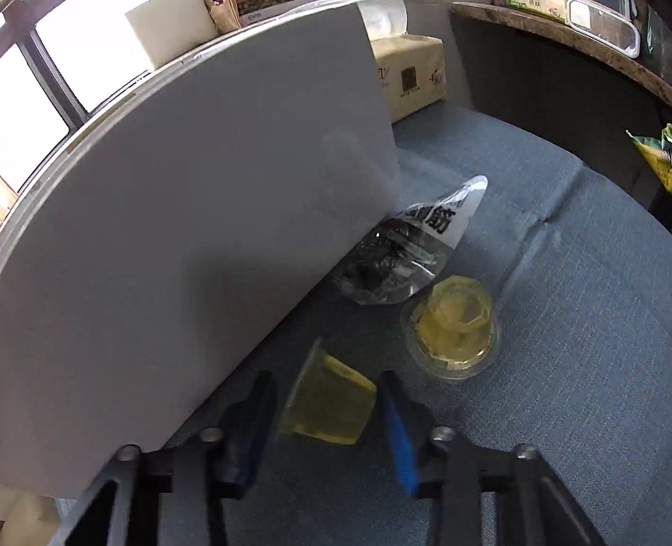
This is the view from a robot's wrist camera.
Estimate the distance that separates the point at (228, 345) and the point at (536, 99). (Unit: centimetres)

roughly 78.5 cm

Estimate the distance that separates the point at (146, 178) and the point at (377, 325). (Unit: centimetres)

roughly 11.9 cm

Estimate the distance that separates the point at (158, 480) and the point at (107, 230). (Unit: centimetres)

roughly 7.3 cm

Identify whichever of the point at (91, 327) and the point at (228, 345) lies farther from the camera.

the point at (228, 345)

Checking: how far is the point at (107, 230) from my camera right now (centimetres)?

roughly 6.3 cm

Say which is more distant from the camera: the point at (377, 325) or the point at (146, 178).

the point at (377, 325)

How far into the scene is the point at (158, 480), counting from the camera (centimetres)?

roughly 5.5 cm

